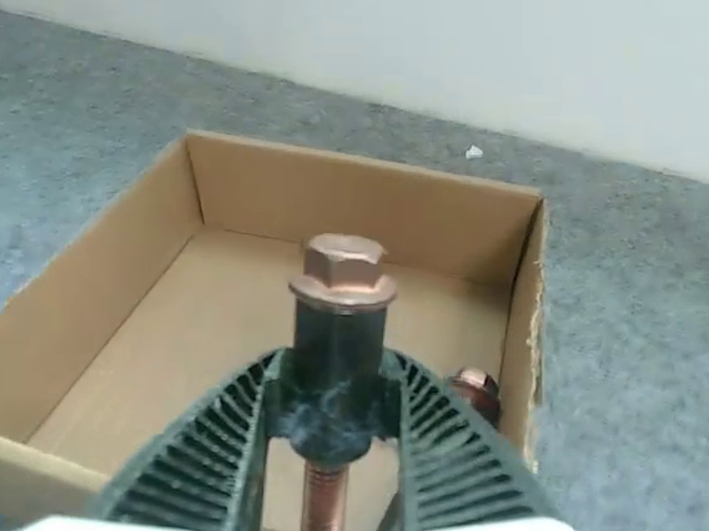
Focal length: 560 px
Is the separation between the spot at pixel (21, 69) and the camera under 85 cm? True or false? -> True.
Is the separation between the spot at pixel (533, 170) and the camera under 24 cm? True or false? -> False.
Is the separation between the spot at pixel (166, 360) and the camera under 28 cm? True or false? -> True.
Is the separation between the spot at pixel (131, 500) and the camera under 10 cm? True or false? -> True.
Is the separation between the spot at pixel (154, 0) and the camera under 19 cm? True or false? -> False.
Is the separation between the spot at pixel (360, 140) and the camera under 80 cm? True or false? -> True.
